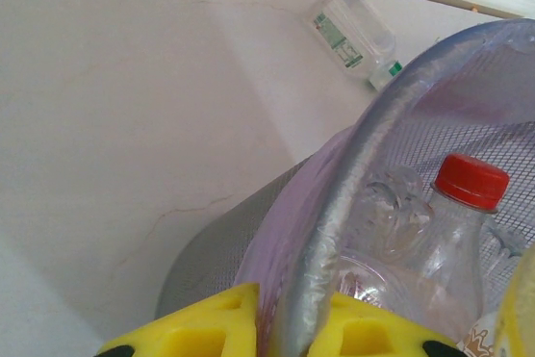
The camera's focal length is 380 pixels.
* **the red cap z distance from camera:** 18.5 cm
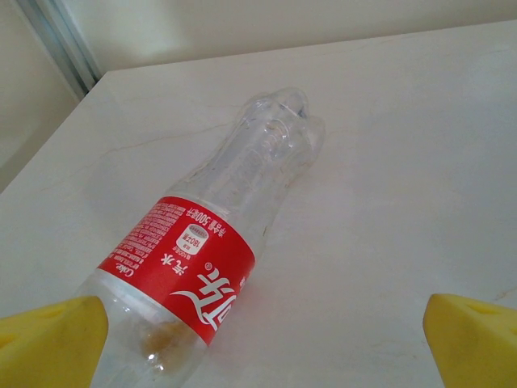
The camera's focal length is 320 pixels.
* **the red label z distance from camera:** 13.3 cm
